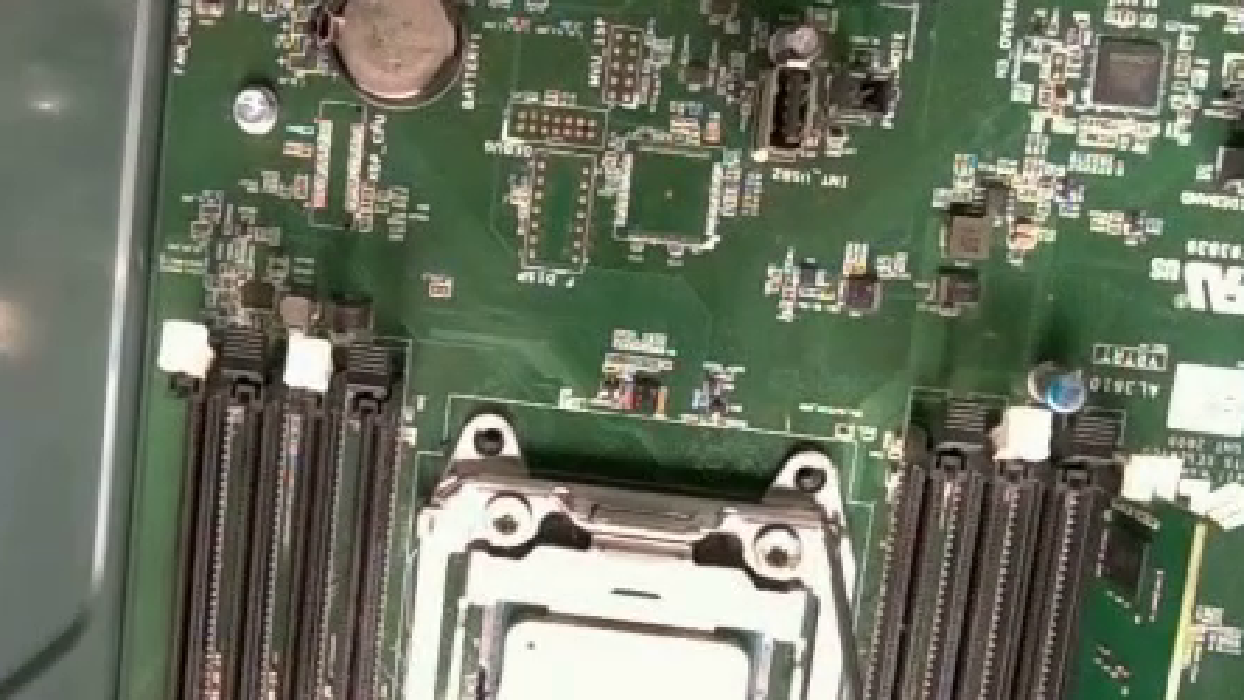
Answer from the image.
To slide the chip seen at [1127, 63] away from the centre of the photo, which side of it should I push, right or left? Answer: left
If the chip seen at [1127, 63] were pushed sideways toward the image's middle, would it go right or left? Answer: left
